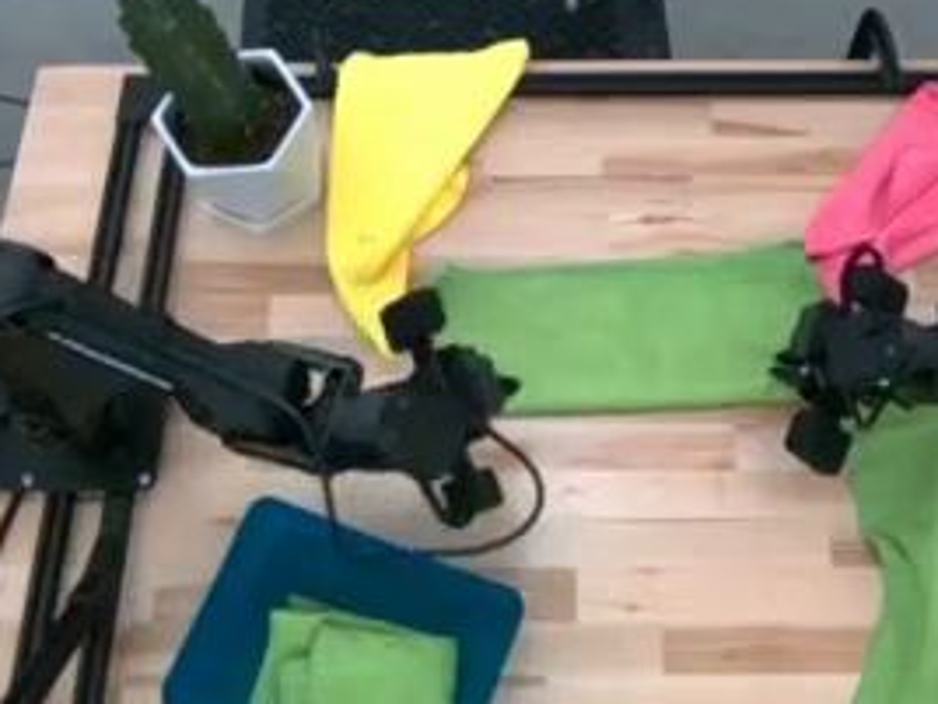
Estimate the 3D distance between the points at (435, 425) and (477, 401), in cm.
6.3
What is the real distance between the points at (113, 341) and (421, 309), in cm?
25.1
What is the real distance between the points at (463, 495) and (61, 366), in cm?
33.2
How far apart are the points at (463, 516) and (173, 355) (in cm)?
26.9
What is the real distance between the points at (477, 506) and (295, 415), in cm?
16.9
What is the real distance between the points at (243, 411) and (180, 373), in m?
0.050
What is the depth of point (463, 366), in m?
0.837
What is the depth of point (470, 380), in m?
0.834
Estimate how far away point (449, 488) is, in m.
0.888
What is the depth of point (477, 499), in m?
0.868
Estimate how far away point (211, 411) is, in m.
0.749
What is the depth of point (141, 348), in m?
0.721
